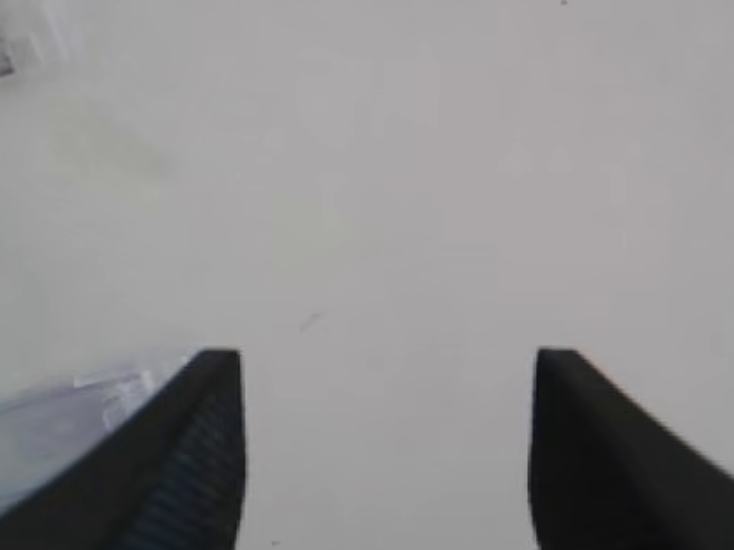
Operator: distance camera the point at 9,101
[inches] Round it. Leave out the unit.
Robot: 9
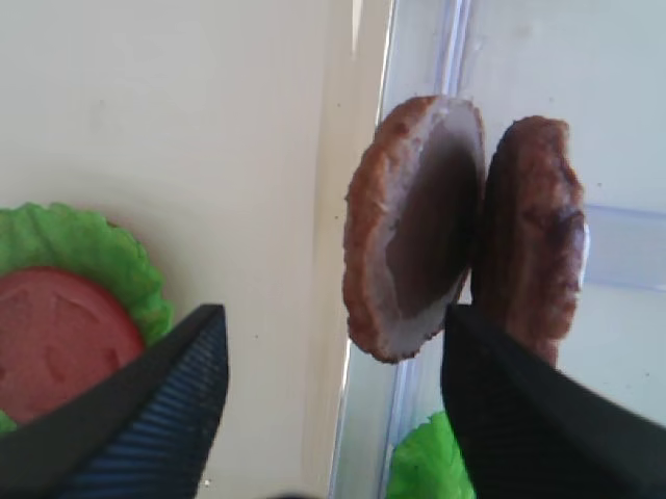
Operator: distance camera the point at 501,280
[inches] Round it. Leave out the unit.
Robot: 6
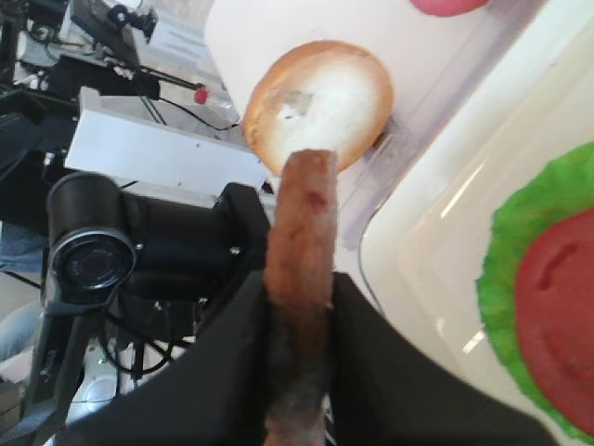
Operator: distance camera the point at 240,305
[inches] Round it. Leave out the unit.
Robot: 4
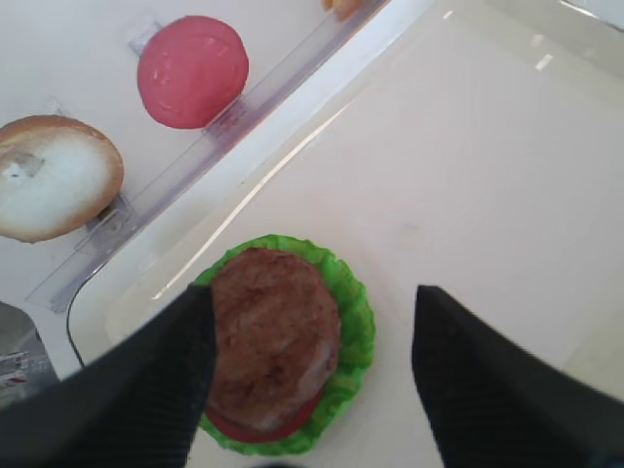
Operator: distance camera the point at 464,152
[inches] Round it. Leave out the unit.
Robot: 11
